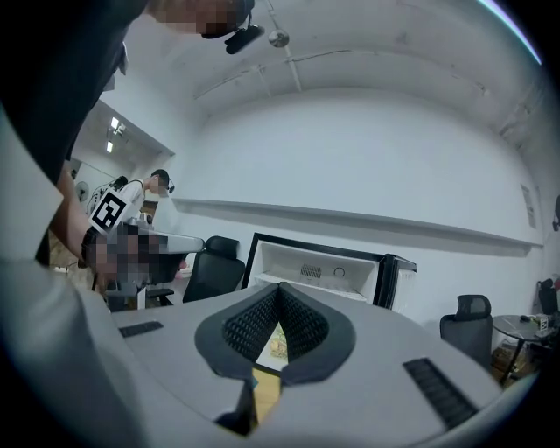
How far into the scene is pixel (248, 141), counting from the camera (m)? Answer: 1.332 m.
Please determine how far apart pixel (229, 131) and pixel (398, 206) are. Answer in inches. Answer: 79.9 in.
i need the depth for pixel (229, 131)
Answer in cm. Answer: 154.3 cm.
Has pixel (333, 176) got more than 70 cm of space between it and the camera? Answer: Yes.
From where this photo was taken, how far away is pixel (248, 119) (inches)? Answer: 58.4 in.
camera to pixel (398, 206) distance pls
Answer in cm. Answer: 69.9 cm.
